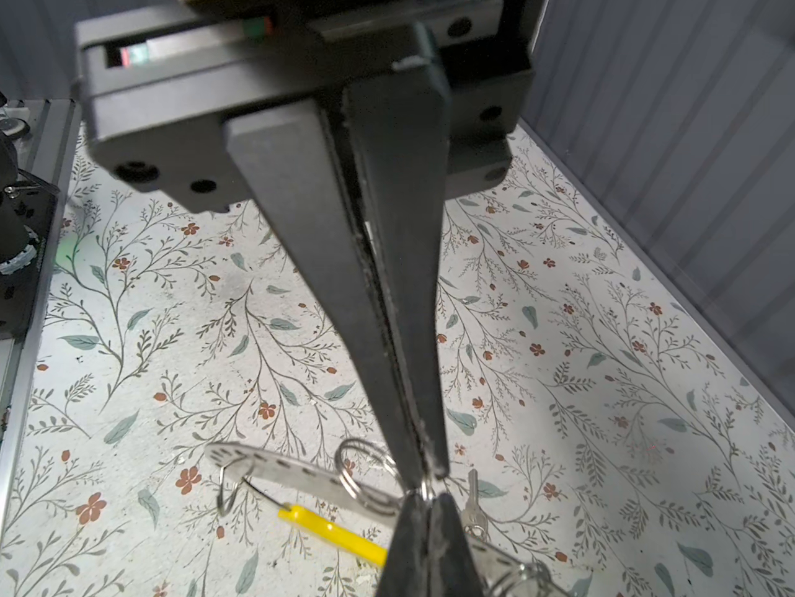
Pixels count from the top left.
Along the tool's pointing axis, how far past the tip is the yellow segment at [301, 517]? Tell me briefly.
Around 15 cm forward.
